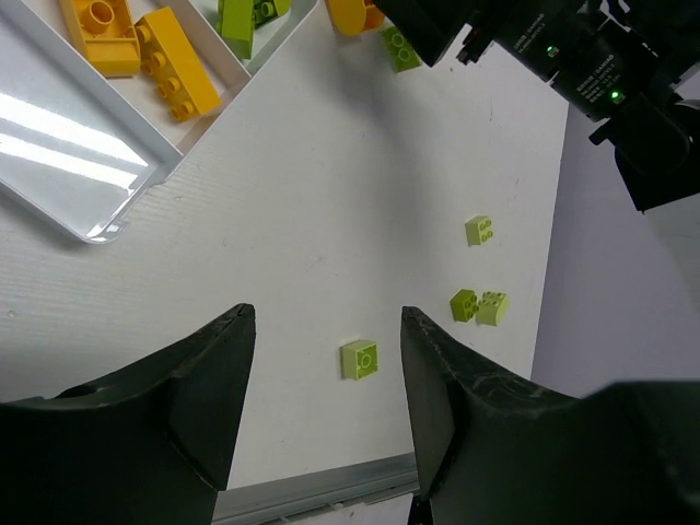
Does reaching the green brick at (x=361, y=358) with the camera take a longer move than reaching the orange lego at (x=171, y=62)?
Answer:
Yes.
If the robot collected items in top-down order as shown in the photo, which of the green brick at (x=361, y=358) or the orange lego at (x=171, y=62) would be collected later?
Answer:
The green brick.
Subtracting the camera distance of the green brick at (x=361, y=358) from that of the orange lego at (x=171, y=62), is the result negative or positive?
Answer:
Negative.
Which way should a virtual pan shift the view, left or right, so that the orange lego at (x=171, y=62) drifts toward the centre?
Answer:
Left.
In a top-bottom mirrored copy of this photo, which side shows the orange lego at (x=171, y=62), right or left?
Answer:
Left.
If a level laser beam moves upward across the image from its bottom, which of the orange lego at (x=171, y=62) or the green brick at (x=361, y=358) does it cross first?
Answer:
The green brick.
